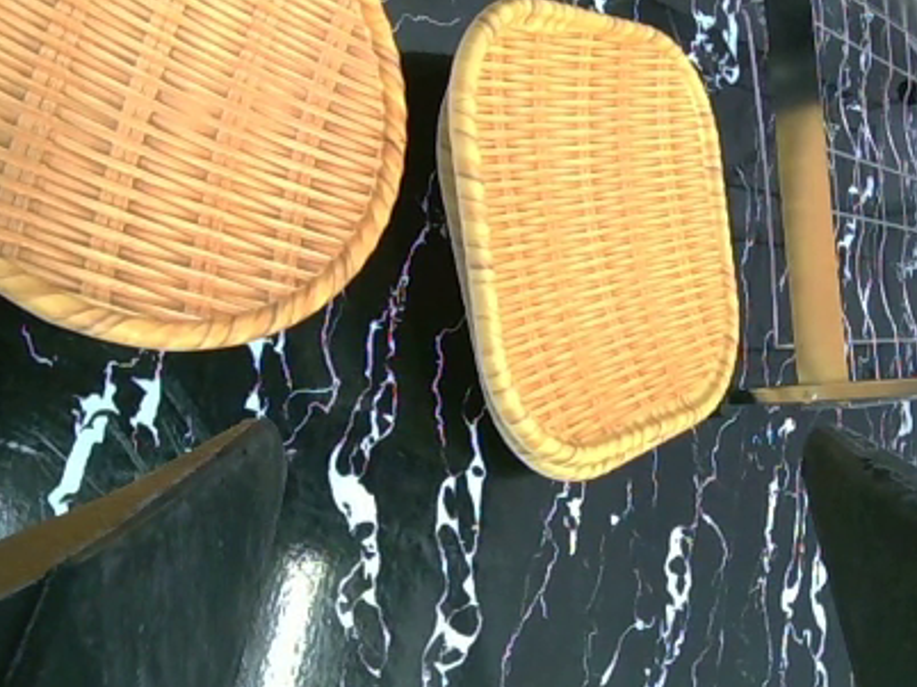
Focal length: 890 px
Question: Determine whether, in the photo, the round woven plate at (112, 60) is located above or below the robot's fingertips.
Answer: above

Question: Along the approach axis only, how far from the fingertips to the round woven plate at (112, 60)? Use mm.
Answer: 144

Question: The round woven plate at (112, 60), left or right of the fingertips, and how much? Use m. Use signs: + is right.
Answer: -0.132

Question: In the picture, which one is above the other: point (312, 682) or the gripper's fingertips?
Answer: the gripper's fingertips

